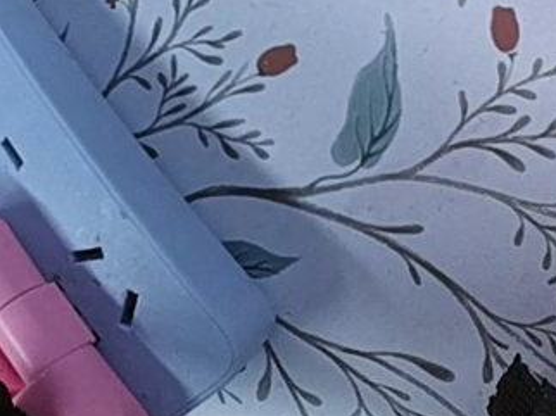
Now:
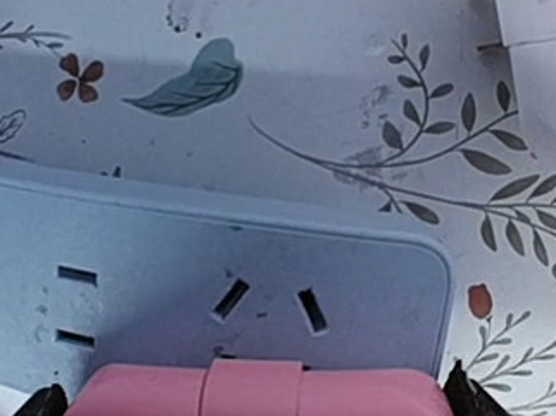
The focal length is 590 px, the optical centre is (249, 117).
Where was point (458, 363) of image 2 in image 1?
[463, 100]
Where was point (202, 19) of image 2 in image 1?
out of view
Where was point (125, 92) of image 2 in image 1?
out of view
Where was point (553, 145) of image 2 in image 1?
out of view
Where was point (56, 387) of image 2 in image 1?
on the gripper
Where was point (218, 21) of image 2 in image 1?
out of view
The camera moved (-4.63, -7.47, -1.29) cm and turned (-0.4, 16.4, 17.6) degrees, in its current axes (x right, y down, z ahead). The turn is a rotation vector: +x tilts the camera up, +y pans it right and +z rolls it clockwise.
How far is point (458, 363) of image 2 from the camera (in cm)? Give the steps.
In image 1: (463, 100)
Lens distortion: too large to triangulate
Estimated depth ≈ 13.5 cm
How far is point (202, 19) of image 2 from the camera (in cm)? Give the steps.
In image 1: out of view, so can't triangulate
Estimated depth ≈ 13.6 cm
